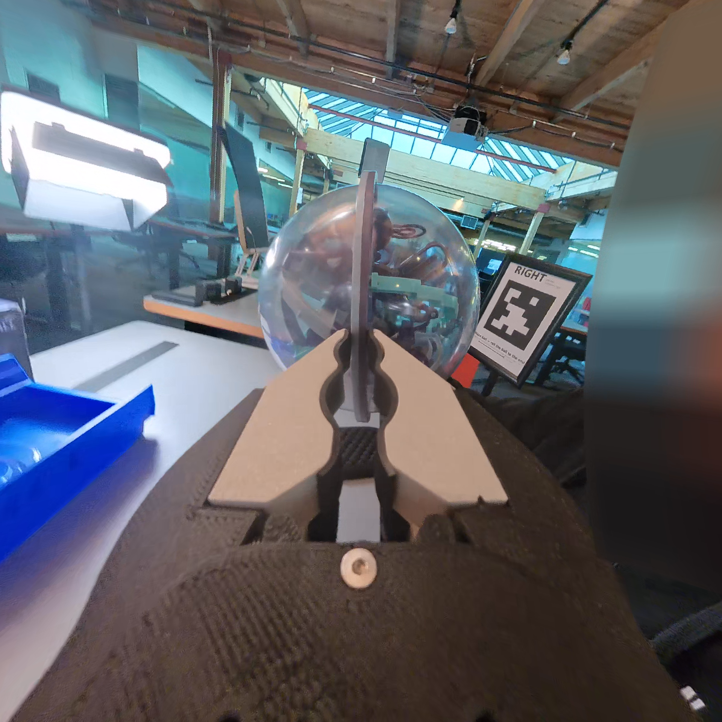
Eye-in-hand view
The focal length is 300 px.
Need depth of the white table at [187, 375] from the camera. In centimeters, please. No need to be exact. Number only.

71

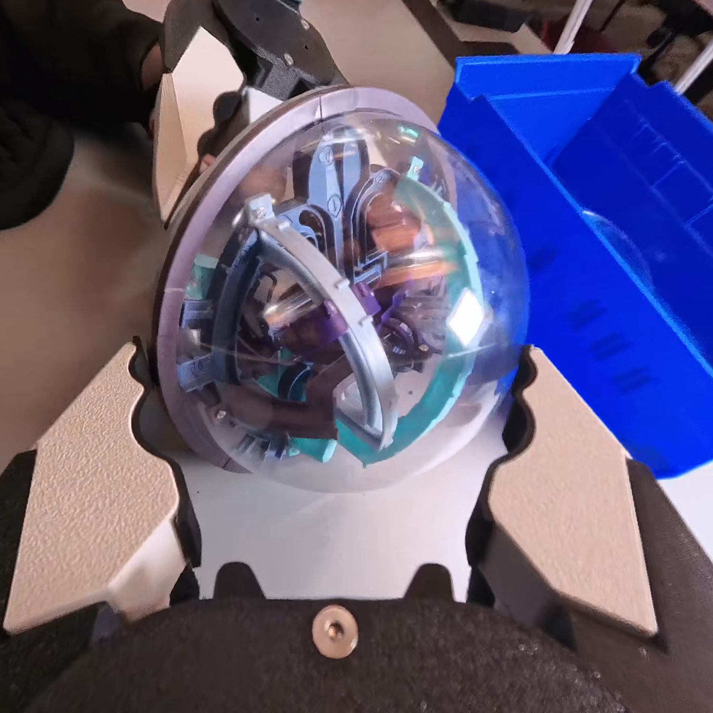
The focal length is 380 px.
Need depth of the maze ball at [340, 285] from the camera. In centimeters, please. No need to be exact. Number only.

11

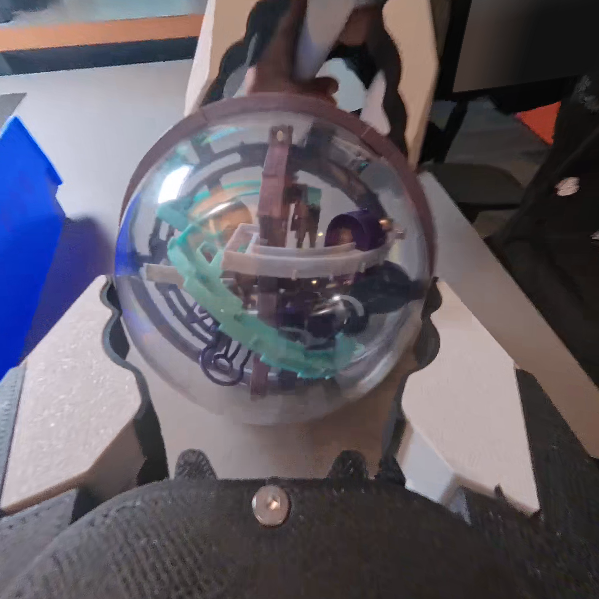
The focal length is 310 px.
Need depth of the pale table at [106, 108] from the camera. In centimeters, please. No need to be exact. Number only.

46

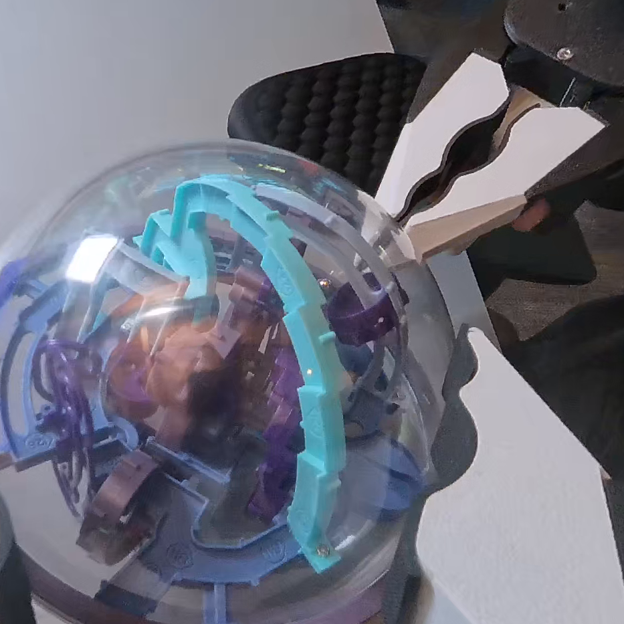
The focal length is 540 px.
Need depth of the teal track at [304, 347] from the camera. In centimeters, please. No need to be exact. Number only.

12

